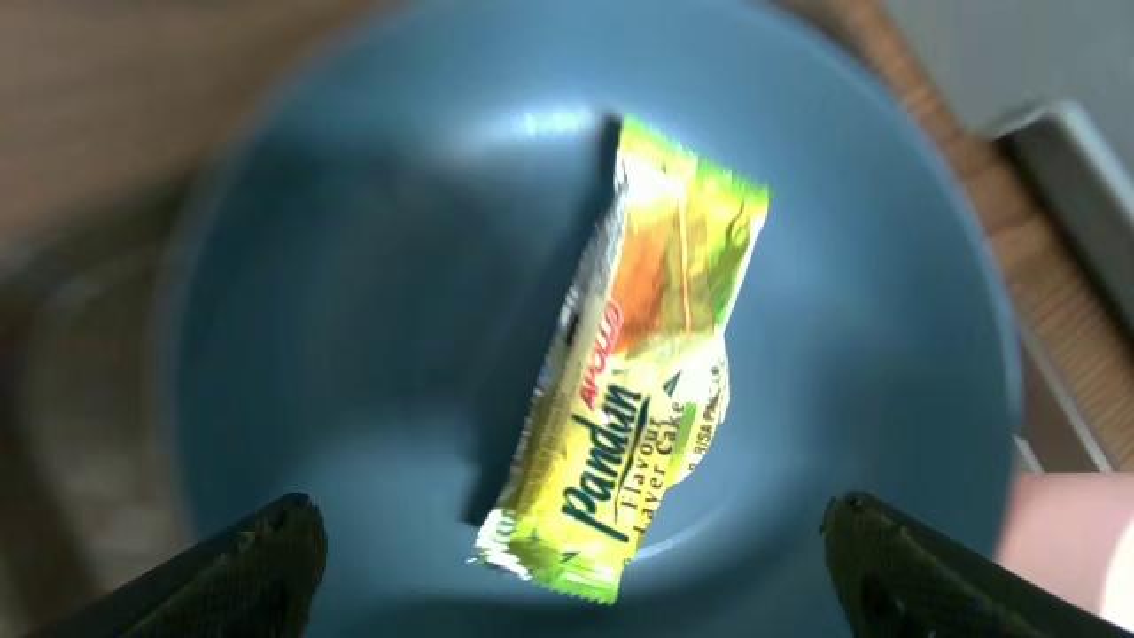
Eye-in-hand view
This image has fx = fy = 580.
For the yellow-green Apollo pandan cake wrapper, the width is 5.3cm.
From the viewpoint of this photo, the blue plate is 16.3cm away.
In the real world, the longest dimension of the yellow-green Apollo pandan cake wrapper is about 13.0cm.
